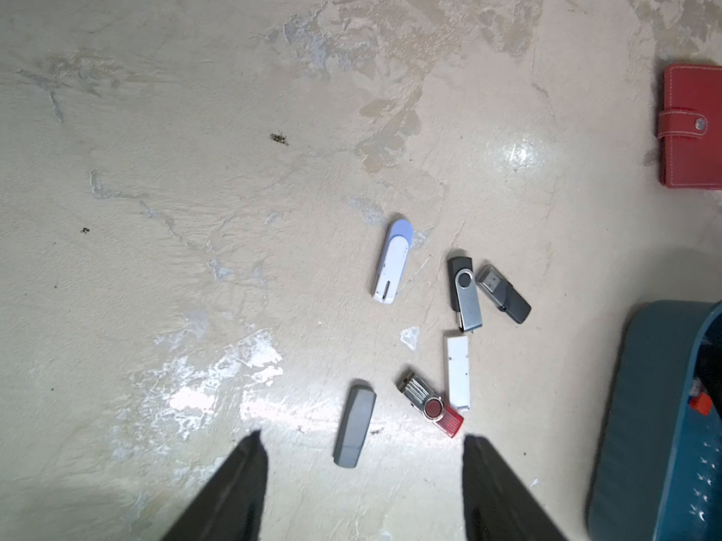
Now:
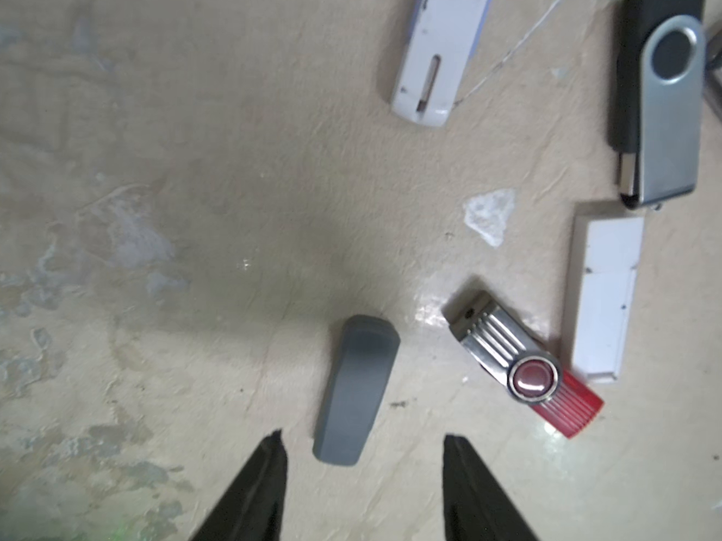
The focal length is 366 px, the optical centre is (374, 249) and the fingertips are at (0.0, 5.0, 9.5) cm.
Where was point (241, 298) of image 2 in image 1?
[305, 379]
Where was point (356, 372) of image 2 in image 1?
[357, 413]
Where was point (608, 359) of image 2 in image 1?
[464, 399]
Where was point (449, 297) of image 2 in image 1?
[395, 373]
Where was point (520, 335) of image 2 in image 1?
[427, 389]
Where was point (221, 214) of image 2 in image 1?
[301, 339]
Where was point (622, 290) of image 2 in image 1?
[464, 366]
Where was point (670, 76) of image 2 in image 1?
[465, 286]
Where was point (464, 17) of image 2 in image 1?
[397, 268]
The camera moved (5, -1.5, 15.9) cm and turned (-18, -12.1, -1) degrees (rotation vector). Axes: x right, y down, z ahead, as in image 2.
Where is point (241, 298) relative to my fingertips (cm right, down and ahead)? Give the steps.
Same point in image 1: (305, 379)
Lens distortion: small
With the camera's turn undone = (305, 379) rotated by (18, 12.1, 1) degrees = (384, 257)
Disparity in x = 384 - 241 = 143 px
Pixels from centre = 384 - 374 = 10 px
Depth = (focal length × move right - pixels from centre × move ahead) / disparity = (366 × 5 - 10 × 15.9) / 143 = (1830 - 159) / 143 = 1671 / 143 = 11.7 cm
Right of the camera = (x - centre x) × depth / focal length = (241 - 374) × 11.7 / 366 = -4.3 cm
Down from the camera = (y - centre y) × depth / focal length = (298 - 249) × 11.7 / 366 = 1.6 cm
From the fingertips = (right, down, depth) - fingertips = (-4.3, 1.6, 11.7) - (0.0, 5.0, 9.5) = (-4.3, -3.4, 2.2) cm
Would the fingertips close on that exact spot? no
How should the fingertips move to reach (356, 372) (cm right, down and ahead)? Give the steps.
Same point in image 1: (357, 413)
Lens distortion: small, but non-square pixels can throw off triangulation
Depth by eye ≈ 12.0 cm
Right of the camera ≈ -0.6 cm
Down from the camera ≈ 3.8 cm
From the fingertips = (right, down, depth) - fingertips = (-0.6, 3.8, 12.0) - (0.0, 5.0, 9.5) = (-0.6, -1.2, 2.5) cm
Would the fingertips close on that exact spot? no
